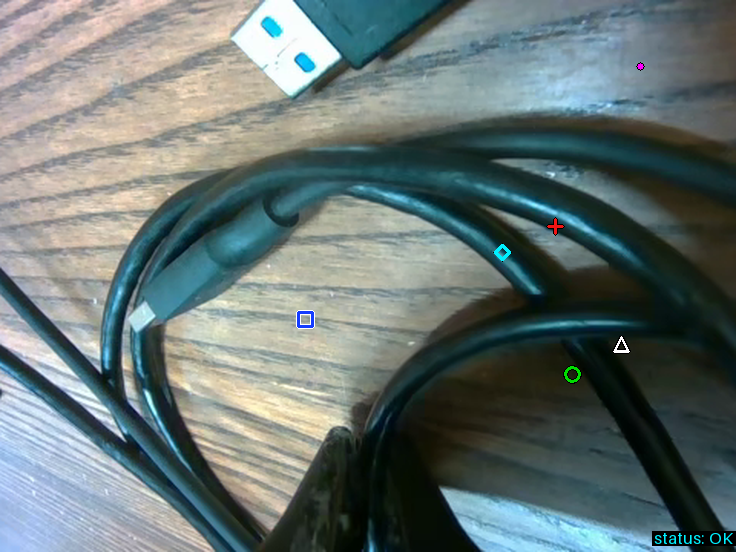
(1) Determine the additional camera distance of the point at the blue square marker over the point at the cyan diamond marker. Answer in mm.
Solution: 28 millimeters.
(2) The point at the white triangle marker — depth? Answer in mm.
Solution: 67 millimeters.
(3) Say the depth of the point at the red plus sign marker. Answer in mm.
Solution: 59 millimeters.
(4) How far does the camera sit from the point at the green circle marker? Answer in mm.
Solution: 72 millimeters.
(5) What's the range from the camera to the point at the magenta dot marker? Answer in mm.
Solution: 54 millimeters.
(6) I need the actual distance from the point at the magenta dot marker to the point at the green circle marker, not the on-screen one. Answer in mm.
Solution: 42 millimeters.
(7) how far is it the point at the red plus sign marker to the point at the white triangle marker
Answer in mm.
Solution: 21 millimeters.
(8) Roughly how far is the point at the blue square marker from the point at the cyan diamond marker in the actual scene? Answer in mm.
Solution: 43 millimeters.
